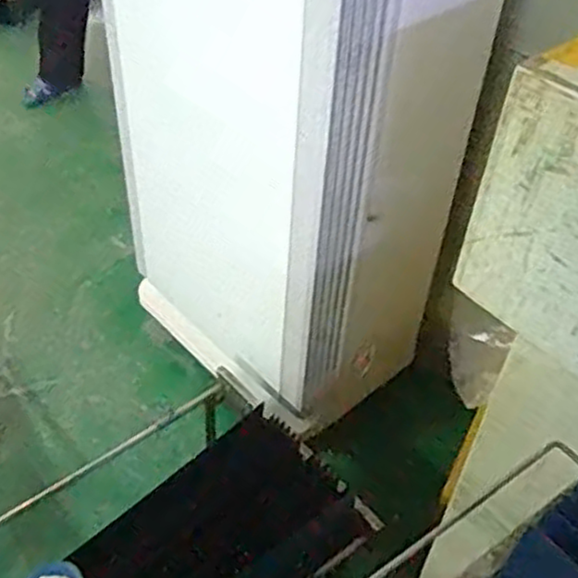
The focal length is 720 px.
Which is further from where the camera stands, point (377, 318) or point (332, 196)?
point (377, 318)

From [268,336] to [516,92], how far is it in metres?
1.018

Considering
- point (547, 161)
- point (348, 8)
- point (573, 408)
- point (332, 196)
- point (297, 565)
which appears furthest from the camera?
point (297, 565)

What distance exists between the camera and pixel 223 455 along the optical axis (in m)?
1.218

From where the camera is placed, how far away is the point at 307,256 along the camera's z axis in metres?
1.172

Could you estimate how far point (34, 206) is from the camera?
2.193 metres

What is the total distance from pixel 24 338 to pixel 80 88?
1.206 meters

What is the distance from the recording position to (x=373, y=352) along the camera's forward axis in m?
1.530

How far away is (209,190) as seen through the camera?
1.529 m

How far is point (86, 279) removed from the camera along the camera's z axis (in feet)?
6.482

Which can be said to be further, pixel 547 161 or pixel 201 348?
pixel 201 348

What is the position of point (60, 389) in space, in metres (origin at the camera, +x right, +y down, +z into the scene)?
(-0.558, 0.244, 1.696)

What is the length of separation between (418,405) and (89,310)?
2.916ft

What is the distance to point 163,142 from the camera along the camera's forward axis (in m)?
1.464

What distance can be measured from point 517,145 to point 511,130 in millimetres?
14

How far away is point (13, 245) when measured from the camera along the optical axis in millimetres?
2091

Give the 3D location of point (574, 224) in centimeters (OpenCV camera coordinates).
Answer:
(24.4, -5.8, 66.2)

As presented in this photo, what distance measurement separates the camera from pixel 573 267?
0.684 meters

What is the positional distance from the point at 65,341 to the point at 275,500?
85.2cm

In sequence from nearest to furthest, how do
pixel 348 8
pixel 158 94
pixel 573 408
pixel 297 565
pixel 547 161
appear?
pixel 547 161, pixel 573 408, pixel 348 8, pixel 297 565, pixel 158 94

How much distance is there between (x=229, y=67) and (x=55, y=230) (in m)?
0.988

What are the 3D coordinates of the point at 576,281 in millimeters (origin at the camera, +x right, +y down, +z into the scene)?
(254, -9, 689)

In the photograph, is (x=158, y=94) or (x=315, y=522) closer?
(x=315, y=522)
